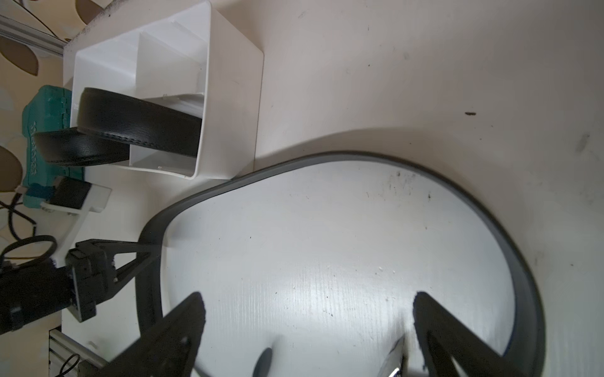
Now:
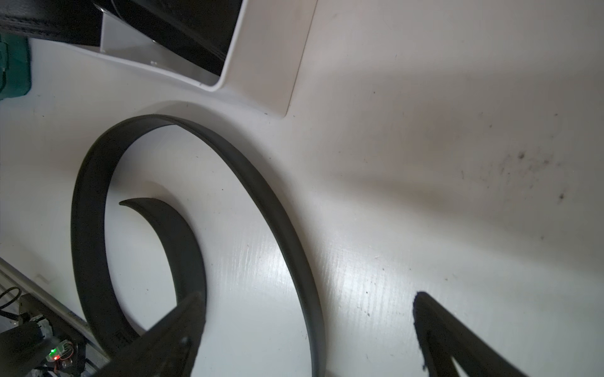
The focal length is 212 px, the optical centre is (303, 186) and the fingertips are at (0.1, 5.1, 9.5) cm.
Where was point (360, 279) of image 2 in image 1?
[321, 287]
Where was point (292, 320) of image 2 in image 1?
[281, 334]
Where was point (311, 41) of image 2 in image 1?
[260, 125]
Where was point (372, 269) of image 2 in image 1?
[327, 277]
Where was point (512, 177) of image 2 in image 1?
[397, 189]
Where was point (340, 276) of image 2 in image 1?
[307, 288]
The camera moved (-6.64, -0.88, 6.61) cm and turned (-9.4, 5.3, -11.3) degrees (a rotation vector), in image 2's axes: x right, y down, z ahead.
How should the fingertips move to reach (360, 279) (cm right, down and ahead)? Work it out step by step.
Match in image 1: (321, 287)
Lens distortion: small
With the camera's turn undone = (321, 287) rotated by (9.4, -5.3, 11.3) degrees = (285, 247)
Shift in x = 285 - 360 = -75 px
Pixels from centre = 285 - 303 = -18 px
Depth = (focal length * move right - pixels from centre * move ahead) / shift = (212 * (-6.64) - (-18) * 6.61) / (-75) = (-1407.68 - (-118.98)) / (-75) = -1288.7 / (-75) = 17.2 cm
Right of the camera ≈ 4.6 cm
Down from the camera ≈ 7.1 cm
Offset = (right, down, depth) - fingertips = (4.6, 7.1, 17.2) - (0.1, 5.1, 9.5) = (4.5, 2.0, 7.7) cm
Would the fingertips close on that exact spot? no
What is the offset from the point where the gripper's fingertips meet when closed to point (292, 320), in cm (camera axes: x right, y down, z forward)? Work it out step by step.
Match in image 1: (281, 334)
Lens distortion: small
With the camera's turn undone = (281, 334) rotated by (9.4, -5.3, 11.3) degrees = (240, 281)
Shift in x = 240 - 292 = -52 px
Pixels from centre = 240 - 303 = -63 px
Depth = (focal length * move right - pixels from centre * move ahead) / shift = (212 * (-6.64) - (-63) * 6.61) / (-52) = (-1407.68 - (-416.43)) / (-52) = -991.25 / (-52) = 19.1 cm
Right of the camera ≈ -1.0 cm
Down from the camera ≈ 11.3 cm
Offset = (right, down, depth) - fingertips = (-1.0, 11.3, 19.1) - (0.1, 5.1, 9.5) = (-1.1, 6.2, 9.6) cm
Would the fingertips close on that exact spot? no
